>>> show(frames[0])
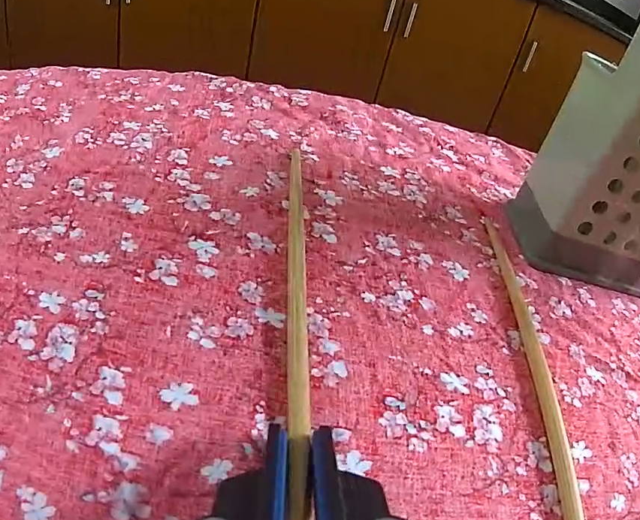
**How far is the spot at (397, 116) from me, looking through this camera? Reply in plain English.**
I'd estimate 30.8cm.

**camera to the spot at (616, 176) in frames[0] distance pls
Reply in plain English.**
Maybe 18.1cm.

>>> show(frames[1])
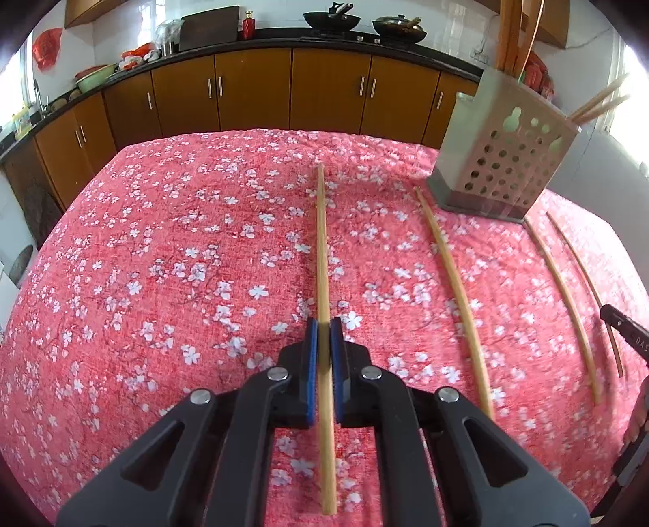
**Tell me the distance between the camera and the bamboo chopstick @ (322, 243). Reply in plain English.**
Maybe 16.6cm.

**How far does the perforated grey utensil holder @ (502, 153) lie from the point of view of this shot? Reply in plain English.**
The depth is 15.9cm.

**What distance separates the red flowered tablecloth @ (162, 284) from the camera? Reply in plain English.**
Its depth is about 13.8cm.

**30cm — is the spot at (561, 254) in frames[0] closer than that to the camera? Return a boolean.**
true

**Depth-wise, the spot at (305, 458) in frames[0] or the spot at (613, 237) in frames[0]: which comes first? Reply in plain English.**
The closer one is the spot at (305, 458) in frames[0].

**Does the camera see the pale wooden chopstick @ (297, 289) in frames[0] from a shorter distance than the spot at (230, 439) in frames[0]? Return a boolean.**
false

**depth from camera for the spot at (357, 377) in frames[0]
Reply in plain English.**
Roughly 14.7cm from the viewpoint.

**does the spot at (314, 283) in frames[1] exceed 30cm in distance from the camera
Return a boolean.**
false

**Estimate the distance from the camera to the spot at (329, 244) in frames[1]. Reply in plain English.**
I'd estimate 17.2cm.

